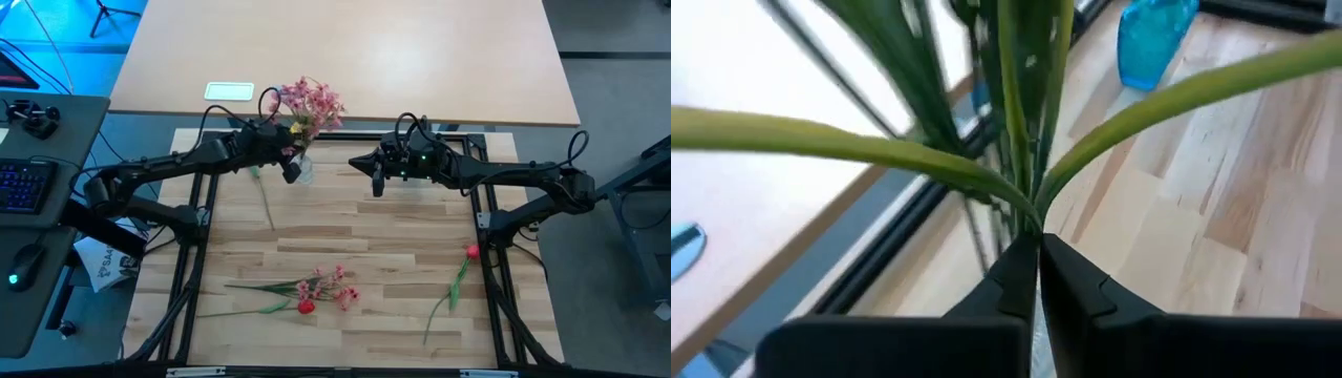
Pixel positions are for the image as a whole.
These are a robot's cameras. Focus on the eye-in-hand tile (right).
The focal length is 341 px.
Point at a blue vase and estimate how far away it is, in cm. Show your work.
Location: (1148, 42)
Opposite edges: (1119, 22), (1177, 51)
Span in the image = sqrt((1177 - 1119)^2 + (51 - 22)^2) = 65 px
True span: about 7.5 cm
Distance = focal length * true span / span in the image = 341 * 7.5 / 65 = 39.3 cm
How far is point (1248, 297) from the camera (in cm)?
27.9
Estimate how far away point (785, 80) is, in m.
0.498
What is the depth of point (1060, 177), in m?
0.104
